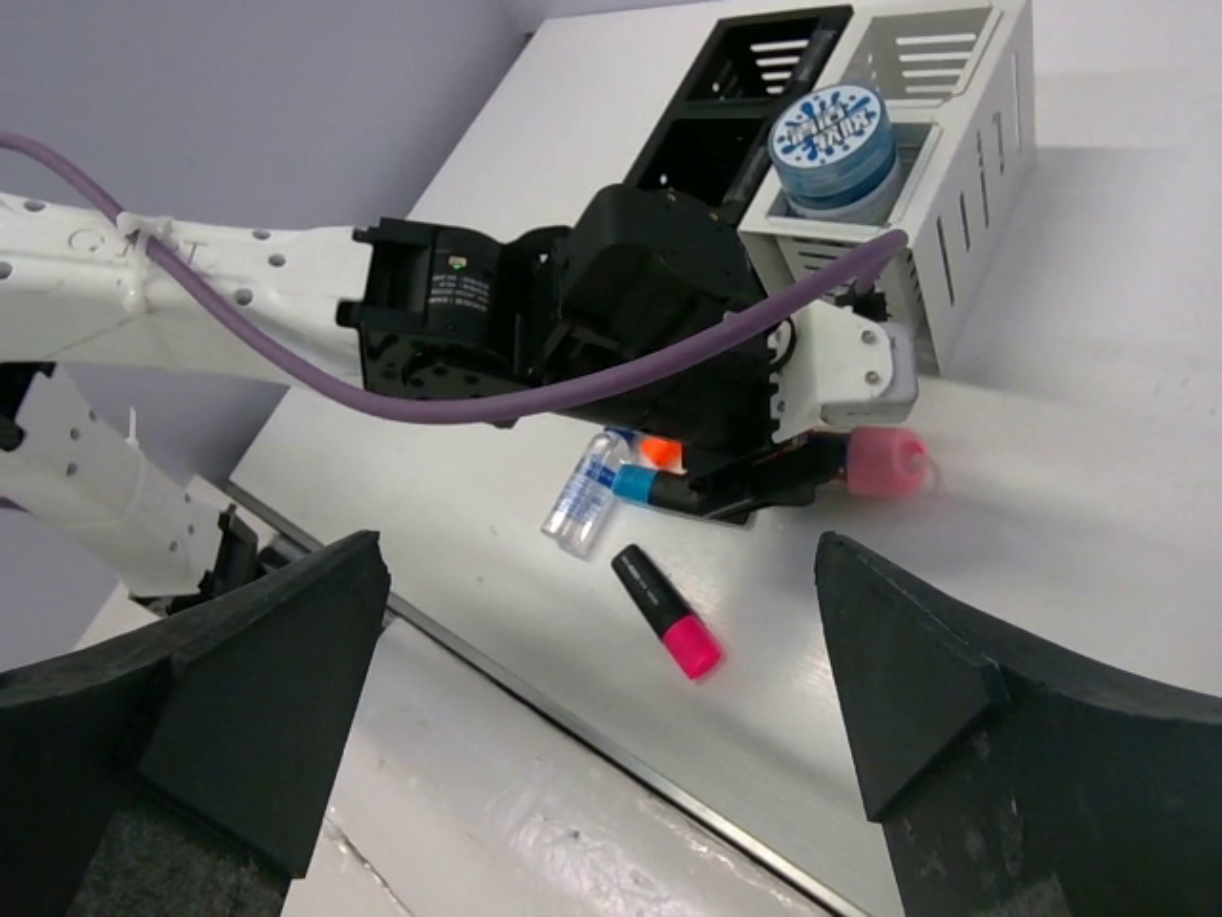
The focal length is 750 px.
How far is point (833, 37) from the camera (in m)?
0.487
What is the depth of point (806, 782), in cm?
41.1
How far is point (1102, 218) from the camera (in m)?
0.479
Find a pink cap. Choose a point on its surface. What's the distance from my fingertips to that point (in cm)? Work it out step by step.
Where the fingertips would meet: pixel (598, 549), depth ≈ 14.9 cm
Pink cap: pixel (694, 648), depth ≈ 46.0 cm
Ahead = object depth - fingertip depth = 46.0 - 14.9 = 31.1 cm
Right of the fingertips ≈ 4.6 cm
Down from the fingertips ≈ 10.1 cm
Distance = sqrt(ahead^2 + right^2 + down^2) = sqrt(31.1^2 + 4.6^2 + 10.1^2) = 33.0 cm
